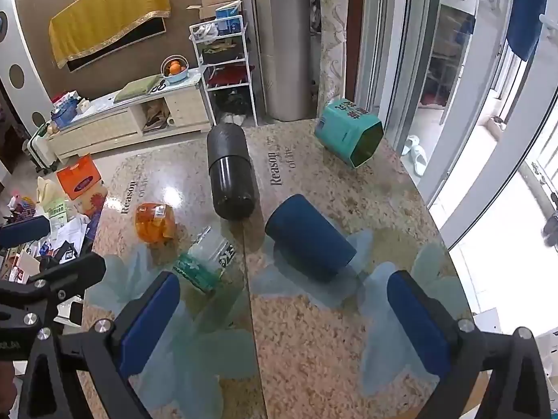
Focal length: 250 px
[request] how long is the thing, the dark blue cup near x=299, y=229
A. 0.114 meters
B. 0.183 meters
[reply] A
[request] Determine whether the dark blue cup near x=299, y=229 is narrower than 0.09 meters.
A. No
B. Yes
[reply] B
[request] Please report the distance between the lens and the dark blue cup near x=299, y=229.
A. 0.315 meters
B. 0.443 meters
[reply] A
